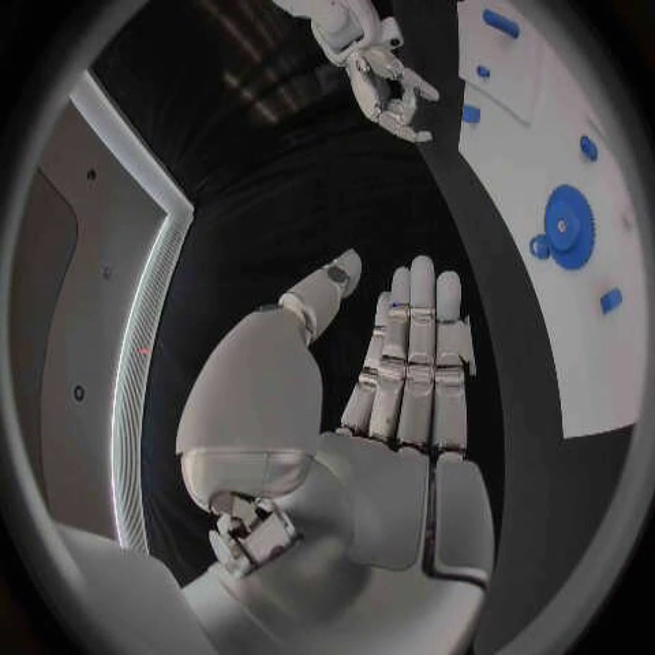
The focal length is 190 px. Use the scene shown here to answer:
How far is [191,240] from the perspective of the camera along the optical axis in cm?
117.8

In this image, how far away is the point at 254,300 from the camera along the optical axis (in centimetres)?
75.2

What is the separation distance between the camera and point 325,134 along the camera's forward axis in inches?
41.26

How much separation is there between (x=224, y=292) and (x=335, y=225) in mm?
590

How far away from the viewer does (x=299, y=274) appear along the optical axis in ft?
2.357

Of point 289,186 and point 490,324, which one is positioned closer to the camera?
point 490,324

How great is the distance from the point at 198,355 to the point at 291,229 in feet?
2.151

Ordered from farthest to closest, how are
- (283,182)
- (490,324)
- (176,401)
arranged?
(283,182)
(176,401)
(490,324)

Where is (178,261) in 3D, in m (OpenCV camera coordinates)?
(-1.224, -0.431, 1.161)

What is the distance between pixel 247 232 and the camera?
3.060 ft

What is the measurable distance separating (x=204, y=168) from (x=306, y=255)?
124.5 cm

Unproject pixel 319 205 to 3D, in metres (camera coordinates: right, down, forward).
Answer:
(-0.051, -0.471, 0.817)

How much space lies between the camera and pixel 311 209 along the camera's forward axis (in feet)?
2.707

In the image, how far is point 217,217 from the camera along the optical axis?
113.3cm

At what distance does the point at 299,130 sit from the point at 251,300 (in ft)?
3.513

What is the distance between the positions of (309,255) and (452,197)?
54.6 cm

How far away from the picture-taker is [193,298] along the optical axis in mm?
913

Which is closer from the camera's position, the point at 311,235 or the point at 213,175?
the point at 311,235

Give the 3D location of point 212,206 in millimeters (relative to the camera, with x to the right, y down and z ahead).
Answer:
(-989, -814, 1245)

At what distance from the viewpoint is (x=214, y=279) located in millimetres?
894

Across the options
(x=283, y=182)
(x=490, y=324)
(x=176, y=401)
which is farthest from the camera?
(x=283, y=182)

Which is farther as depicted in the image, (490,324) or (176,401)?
(176,401)

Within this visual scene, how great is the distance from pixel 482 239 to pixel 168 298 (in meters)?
1.636
